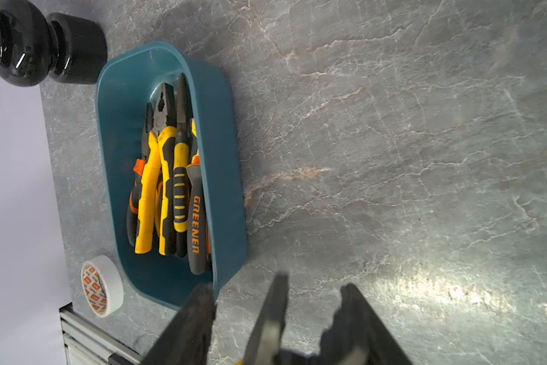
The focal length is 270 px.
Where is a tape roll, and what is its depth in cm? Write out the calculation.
Location: (101, 279)
Endpoints: (91, 259), (113, 311)
Size in pixels = √((113 − 91)² + (311 − 259)²) = 56 px
Physical size ≈ 9.0 cm
Distance from the camera = focal length × physical size ÷ size in pixels = 270 × 9.0 ÷ 56 = 43.4 cm
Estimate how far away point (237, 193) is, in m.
0.28
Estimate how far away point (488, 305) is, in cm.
19.5
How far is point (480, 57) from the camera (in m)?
0.18
